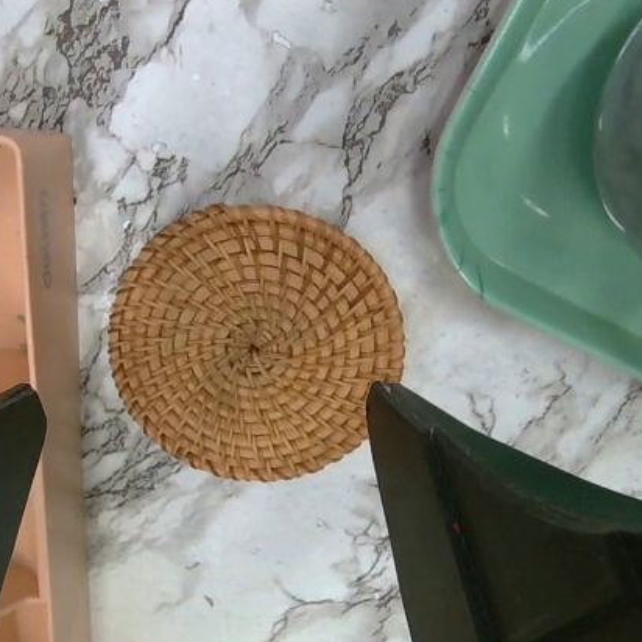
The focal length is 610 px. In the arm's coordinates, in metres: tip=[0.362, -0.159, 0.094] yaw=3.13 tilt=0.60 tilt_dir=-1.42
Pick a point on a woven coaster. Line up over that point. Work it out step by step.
Woven coaster: at (256, 324)
Going straight down, the gripper lands at: (233, 317)
Offset right in the picture ≈ 0.008 m
Offset up in the picture ≈ -0.002 m
Picture right, in the arm's axes = (cos(yaw), sin(yaw)) = (cos(3.13), sin(3.13)) = (-1.000, 0.012)
Picture up, in the arm's axes = (-sin(yaw), cos(yaw)) = (-0.012, -1.000)
Move = offset right × picture right + offset up × picture up = 0.008 × (-1.000, 0.012) + (-0.002) × (-0.012, -1.000) = (-0.008, 0.002) m
New position = tip + move = (0.362, -0.159) + (-0.008, 0.002) = (0.354, -0.157) m
Distance to move = √((-0.008)² + 0.002²) = 0.008 m
Lined up before the move (within 0.02 m)? 0.008 < 0.02, so yes
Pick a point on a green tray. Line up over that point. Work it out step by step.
Green tray: at (530, 236)
Going straight down, the gripper lands at: (233, 317)
Offset right in the picture ≈ 0.099 m
Offset up in the picture ≈ 0.030 m
Picture right, in the arm's axes = (cos(yaw), sin(yaw)) = (cos(3.13), sin(3.13)) = (-1.000, 0.012)
Picture up, in the arm's axes = (-sin(yaw), cos(yaw)) = (-0.012, -1.000)
Move = offset right × picture right + offset up × picture up = 0.099 × (-1.000, 0.012) + 0.030 × (-0.012, -1.000) = (-0.099, -0.029) m
New position = tip + move = (0.362, -0.159) + (-0.099, -0.029) = (0.263, -0.188) m
Distance to move = √((-0.099)² + (-0.029)²) = 0.103 m
Lined up before the move (within 0.02 m)? 0.103 ≥ 0.02, so no
